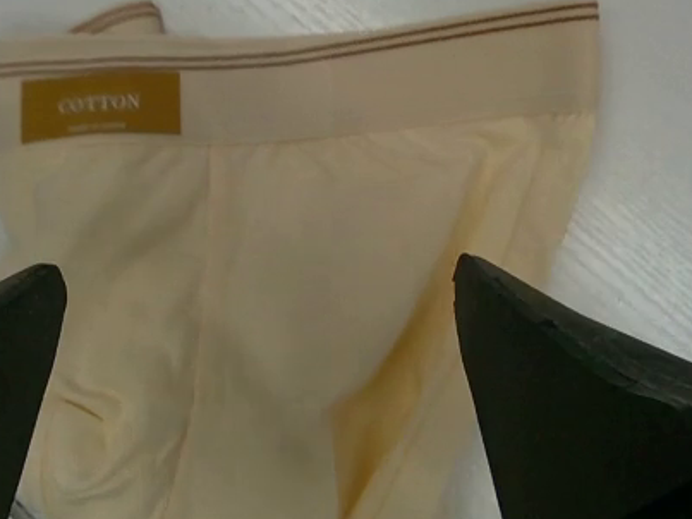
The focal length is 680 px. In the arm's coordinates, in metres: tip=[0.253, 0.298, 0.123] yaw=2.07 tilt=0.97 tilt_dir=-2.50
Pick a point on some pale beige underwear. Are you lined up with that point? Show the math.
Pale beige underwear: at (254, 208)
Where the gripper would land if it went straight down: (320, 264)
Gap right in the image ≈ -0.024 m
Gap up in the image ≈ 0.021 m
Image right, in the arm's axes = (cos(yaw), sin(yaw)) = (cos(2.07), sin(2.07)) = (-0.479, 0.878)
Image up, in the arm's axes = (-sin(yaw), cos(yaw)) = (-0.878, -0.479)
Move = gap right × image right + gap up × image up = -0.024 × (-0.479, 0.878) + 0.021 × (-0.878, -0.479) = (-0.007, -0.031) m
Goal = tip + move = (0.253, 0.298) + (-0.007, -0.031) = (0.246, 0.267) m
Distance to move = √((-0.007)² + (-0.031)²) = 0.032 m
Lined up (within 0.02 m)? 0.032 ≥ 0.02, so no
